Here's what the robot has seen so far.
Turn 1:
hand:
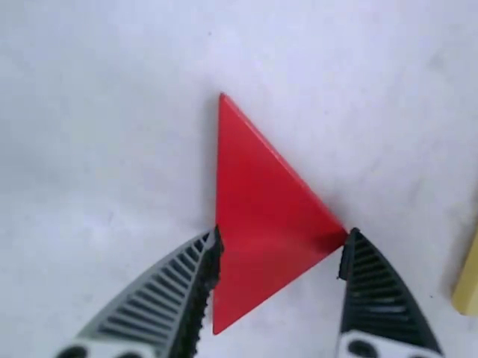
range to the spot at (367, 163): 5 in
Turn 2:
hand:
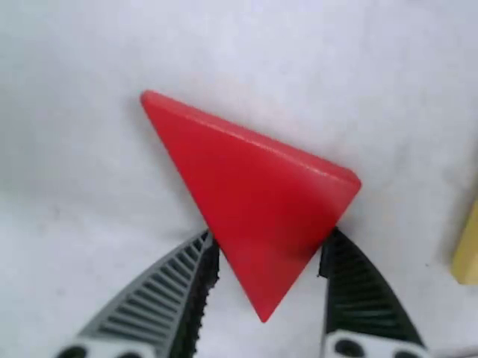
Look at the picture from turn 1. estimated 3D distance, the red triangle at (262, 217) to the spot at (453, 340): 4 in
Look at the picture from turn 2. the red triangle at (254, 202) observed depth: 4 in
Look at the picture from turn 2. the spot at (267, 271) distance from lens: 5 in
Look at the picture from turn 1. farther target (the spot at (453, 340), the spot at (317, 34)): the spot at (453, 340)
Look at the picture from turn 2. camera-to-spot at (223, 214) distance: 4 in
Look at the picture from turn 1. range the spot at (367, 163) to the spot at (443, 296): 3 in
